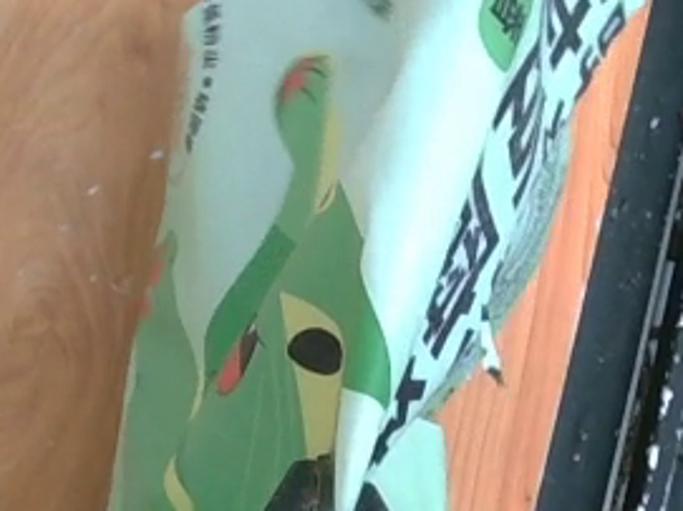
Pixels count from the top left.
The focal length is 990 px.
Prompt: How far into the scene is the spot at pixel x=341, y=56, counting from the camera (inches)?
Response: 6.7

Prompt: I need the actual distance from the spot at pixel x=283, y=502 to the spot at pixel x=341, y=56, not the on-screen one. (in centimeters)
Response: 8.1

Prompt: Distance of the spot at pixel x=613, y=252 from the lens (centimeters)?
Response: 35.7

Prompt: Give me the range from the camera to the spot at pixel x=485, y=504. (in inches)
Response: 12.0

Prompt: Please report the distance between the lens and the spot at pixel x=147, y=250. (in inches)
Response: 11.2

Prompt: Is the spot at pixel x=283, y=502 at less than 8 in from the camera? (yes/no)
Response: Yes.

